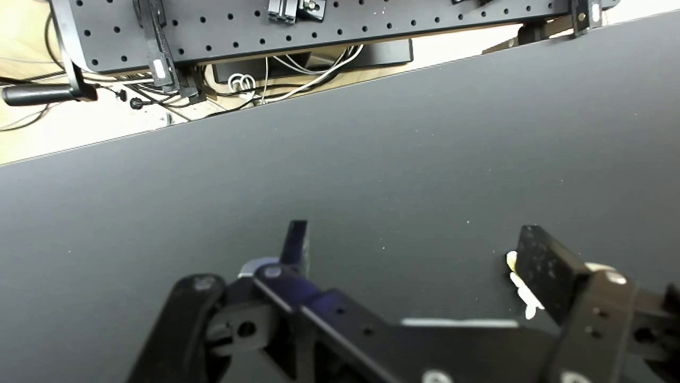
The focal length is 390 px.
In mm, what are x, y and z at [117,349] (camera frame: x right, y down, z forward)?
(-280, 195, 486)

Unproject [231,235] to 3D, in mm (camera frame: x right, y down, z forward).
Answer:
(-136, 53, 483)

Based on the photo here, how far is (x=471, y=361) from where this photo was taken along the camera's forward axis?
8.5cm

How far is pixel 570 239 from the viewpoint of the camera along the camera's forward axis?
559 millimetres

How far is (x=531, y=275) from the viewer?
149 millimetres

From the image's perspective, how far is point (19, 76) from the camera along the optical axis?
3.441 ft

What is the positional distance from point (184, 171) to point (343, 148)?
0.19 metres

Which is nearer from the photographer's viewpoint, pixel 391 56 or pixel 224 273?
pixel 224 273

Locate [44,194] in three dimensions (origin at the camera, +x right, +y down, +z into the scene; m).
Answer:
(-0.335, 0.001, 0.441)

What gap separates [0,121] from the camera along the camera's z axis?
1.09m

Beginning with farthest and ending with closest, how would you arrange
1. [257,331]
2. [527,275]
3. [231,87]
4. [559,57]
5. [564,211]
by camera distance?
[231,87] > [564,211] > [559,57] > [527,275] > [257,331]

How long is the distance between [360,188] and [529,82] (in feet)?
0.84

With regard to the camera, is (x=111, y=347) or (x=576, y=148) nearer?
(x=111, y=347)

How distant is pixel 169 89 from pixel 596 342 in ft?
1.46

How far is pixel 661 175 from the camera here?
56.2 cm

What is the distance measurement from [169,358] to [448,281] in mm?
503

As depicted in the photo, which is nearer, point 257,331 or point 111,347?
point 257,331

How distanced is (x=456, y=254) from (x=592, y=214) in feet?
0.68

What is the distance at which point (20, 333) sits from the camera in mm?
463

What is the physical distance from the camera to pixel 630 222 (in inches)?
22.41

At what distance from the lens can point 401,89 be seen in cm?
48.1

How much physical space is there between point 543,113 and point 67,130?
1.22m

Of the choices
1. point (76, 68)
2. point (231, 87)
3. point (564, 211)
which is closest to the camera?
point (76, 68)
